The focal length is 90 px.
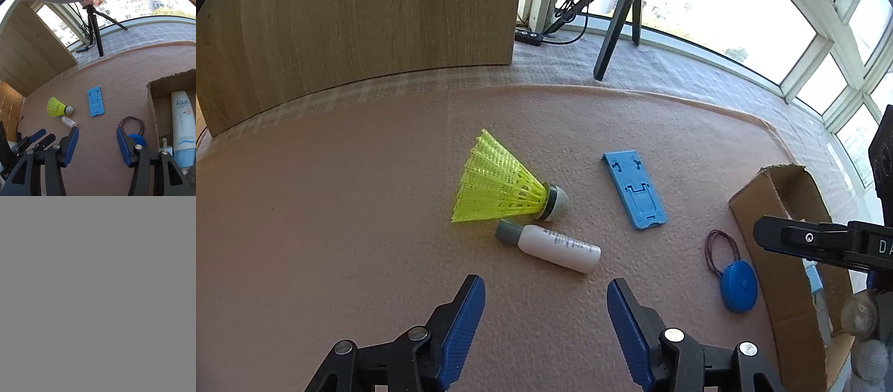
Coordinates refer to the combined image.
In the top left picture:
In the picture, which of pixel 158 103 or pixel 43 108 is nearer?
pixel 158 103

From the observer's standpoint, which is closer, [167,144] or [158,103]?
[167,144]

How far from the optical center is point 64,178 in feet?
0.624

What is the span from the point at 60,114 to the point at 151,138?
0.251m

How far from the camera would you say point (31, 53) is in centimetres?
29.8

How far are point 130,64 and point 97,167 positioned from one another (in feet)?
0.905

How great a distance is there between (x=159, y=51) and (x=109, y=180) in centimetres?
36.0

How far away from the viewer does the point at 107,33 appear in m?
0.357

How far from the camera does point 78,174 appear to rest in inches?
7.09

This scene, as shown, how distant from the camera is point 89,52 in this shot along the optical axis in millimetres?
358

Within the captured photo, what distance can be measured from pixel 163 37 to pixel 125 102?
0.288 meters

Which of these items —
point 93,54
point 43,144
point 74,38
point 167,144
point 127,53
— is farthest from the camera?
point 74,38

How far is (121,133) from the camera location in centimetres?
9.5

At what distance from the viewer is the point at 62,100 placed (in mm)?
313

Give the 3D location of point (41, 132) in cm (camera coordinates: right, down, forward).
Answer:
(-16.3, 9.5, 21.6)

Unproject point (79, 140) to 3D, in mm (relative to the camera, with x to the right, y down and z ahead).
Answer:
(-47, 109, 220)

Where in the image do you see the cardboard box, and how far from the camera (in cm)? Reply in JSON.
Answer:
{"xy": [151, 105], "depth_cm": 11.7}

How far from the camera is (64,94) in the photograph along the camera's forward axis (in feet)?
1.047
